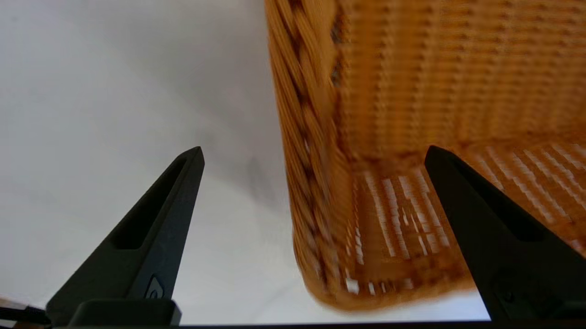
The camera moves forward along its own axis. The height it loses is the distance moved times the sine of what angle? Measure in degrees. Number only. 61
